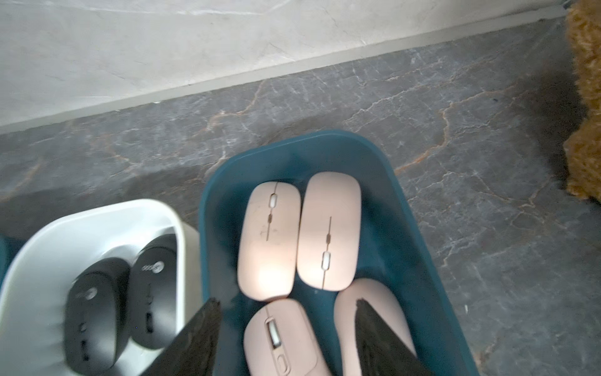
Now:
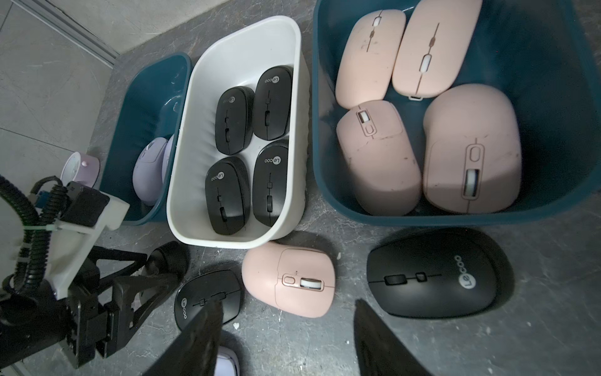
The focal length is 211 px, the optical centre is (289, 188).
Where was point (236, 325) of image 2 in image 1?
out of view
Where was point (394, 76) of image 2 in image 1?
[299, 266]
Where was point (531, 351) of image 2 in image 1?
out of view
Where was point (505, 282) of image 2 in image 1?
out of view
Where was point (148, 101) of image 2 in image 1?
out of view
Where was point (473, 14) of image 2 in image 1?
[357, 211]
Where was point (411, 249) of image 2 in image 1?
out of view
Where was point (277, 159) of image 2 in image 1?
out of view
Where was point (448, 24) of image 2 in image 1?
[339, 220]
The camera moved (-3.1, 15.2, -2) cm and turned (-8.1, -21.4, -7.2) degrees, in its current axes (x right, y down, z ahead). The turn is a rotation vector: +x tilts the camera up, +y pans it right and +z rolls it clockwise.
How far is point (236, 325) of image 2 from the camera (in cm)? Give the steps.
Match in image 1: out of view, so can't triangulate
Depth ≈ 24.9 cm
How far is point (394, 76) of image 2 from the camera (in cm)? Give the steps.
Match in image 1: (299, 266)
Lens distortion: small, but non-square pixels can throw off triangulation
Depth ≈ 21.3 cm
